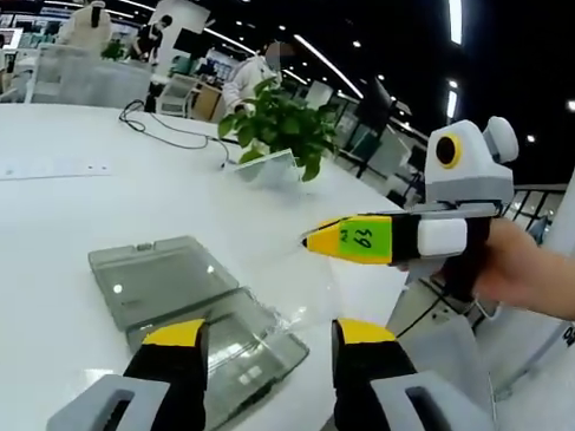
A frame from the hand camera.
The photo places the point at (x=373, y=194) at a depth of 155 centimeters.
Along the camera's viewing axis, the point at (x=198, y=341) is 9 centimeters out.
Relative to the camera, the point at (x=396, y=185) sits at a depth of 528 centimeters.
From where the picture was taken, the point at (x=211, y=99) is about 418 centimeters away.
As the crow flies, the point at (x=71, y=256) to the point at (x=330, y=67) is 576 centimeters.
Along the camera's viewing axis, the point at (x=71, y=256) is 23 centimeters out.
